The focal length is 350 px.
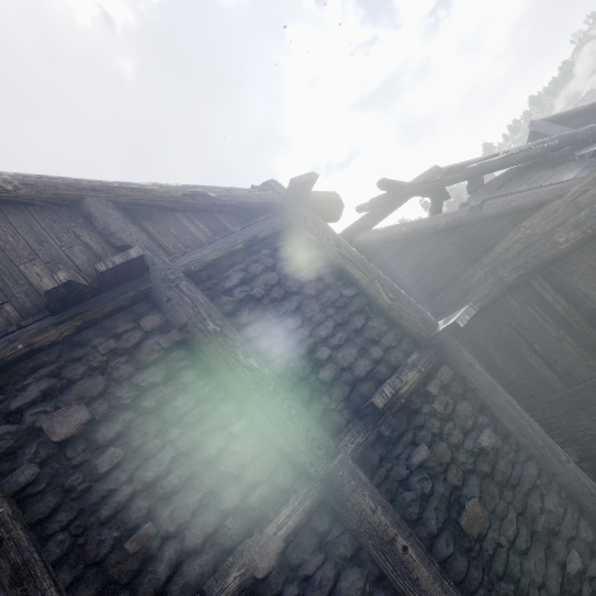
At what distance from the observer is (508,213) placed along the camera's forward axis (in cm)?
651

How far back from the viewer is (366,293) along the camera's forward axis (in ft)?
16.7

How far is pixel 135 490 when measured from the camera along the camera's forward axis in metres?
3.08

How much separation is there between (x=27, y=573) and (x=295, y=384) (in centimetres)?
264

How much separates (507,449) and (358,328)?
2387mm

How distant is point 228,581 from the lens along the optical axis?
2.88 meters

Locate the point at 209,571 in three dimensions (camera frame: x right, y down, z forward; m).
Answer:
(-0.74, 2.26, 2.94)

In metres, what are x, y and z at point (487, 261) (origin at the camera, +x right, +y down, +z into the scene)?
(3.82, -0.74, 7.16)

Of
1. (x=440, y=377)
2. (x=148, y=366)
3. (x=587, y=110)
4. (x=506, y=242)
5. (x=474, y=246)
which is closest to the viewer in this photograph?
(x=148, y=366)

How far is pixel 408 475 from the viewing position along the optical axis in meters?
3.89

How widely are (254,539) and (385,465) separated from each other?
5.14 feet

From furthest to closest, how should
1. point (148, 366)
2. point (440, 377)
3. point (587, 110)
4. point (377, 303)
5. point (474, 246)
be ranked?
point (587, 110) → point (474, 246) → point (377, 303) → point (440, 377) → point (148, 366)

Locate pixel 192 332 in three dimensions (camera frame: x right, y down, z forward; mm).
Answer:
(-1175, 376, 3885)

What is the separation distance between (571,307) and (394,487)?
4.85 metres

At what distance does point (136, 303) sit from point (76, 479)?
69.9 inches

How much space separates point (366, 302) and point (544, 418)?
17.8 ft

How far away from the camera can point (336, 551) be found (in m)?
3.29

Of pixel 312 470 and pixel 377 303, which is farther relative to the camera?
pixel 377 303

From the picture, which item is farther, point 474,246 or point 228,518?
point 474,246

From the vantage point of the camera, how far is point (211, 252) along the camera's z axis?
4537 millimetres

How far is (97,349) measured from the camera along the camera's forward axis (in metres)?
3.59

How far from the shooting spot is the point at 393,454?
13.0 ft
